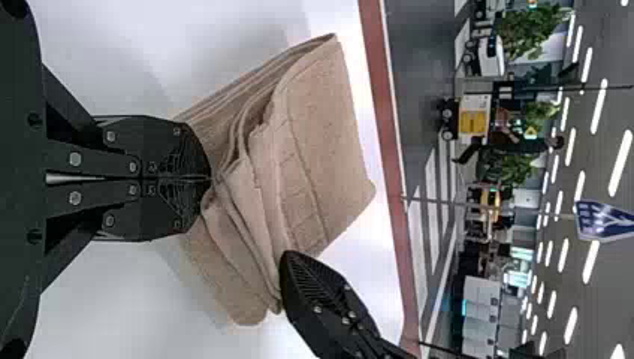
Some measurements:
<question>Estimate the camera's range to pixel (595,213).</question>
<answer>The camera is 269.9 cm from pixel (595,213).</answer>
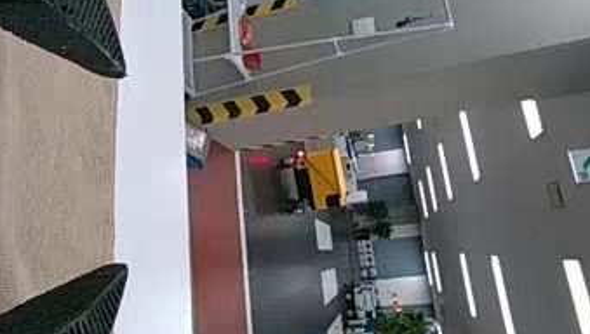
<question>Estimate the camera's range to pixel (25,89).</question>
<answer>The camera is 29.0 cm from pixel (25,89).</answer>
